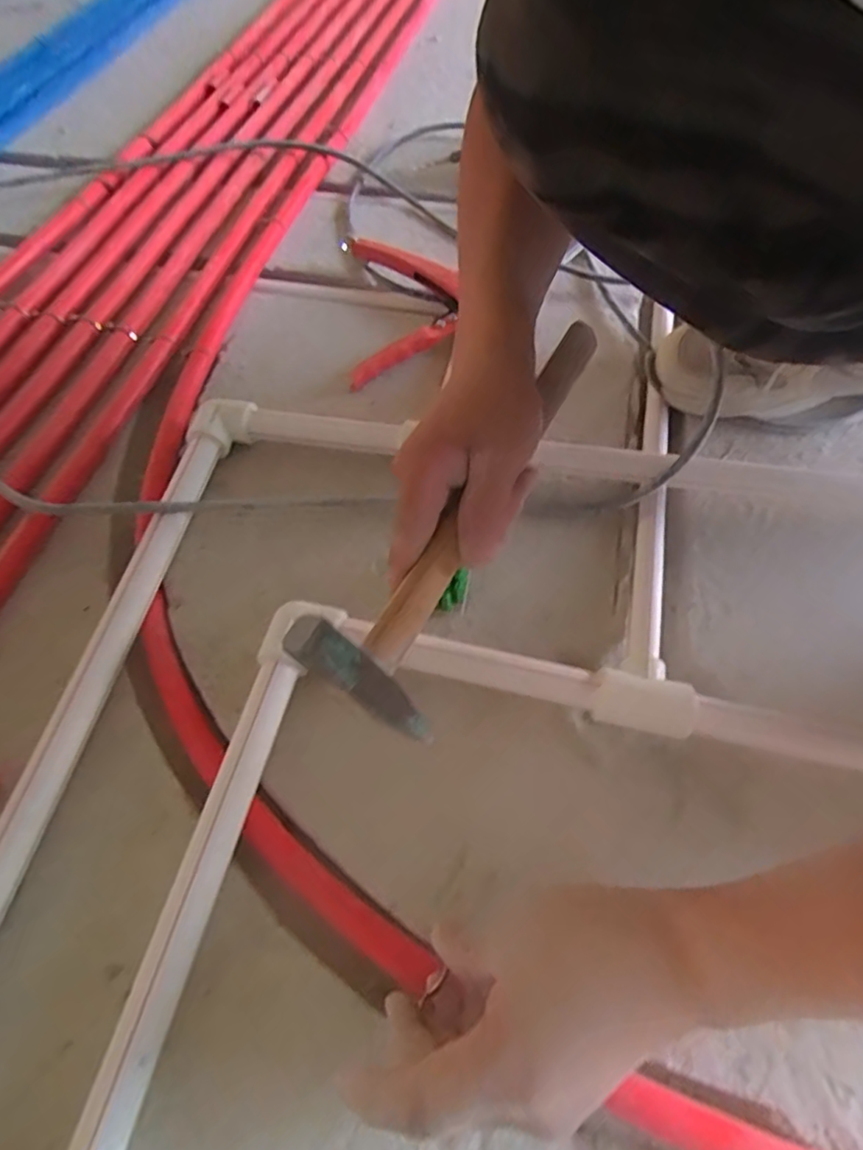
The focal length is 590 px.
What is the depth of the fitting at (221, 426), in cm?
51.1
